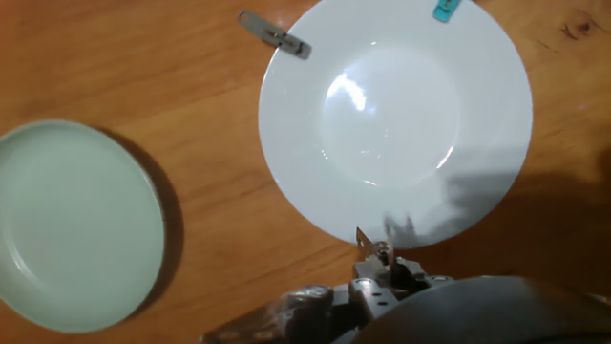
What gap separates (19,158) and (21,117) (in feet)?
0.136

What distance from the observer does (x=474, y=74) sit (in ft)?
1.085

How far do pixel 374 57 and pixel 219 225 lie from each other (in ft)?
0.665

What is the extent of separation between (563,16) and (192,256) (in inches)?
14.63

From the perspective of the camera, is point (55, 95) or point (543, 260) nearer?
point (543, 260)

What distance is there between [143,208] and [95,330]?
11.9 cm

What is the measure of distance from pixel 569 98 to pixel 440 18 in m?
0.121

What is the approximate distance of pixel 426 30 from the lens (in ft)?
1.094

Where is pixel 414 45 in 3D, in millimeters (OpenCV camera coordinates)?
(81, -102, 343)

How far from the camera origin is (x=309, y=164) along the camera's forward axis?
360mm

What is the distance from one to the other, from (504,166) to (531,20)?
117 millimetres

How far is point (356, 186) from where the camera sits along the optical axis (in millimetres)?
364

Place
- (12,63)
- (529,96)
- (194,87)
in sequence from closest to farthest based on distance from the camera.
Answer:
(529,96)
(194,87)
(12,63)

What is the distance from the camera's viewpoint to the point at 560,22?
0.334 meters

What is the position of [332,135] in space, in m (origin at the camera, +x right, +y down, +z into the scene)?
(0.018, -0.034, 0.365)

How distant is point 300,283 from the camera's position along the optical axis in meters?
0.393

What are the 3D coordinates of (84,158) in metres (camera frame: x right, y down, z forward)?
(-0.213, -0.016, 0.407)

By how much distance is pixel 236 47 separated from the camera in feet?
1.239

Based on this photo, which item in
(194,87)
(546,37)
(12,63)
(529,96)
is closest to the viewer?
(529,96)

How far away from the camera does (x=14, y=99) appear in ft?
1.370

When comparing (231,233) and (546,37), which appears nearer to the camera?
(546,37)

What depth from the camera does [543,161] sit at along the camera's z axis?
13.68 inches

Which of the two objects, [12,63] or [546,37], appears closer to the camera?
[546,37]
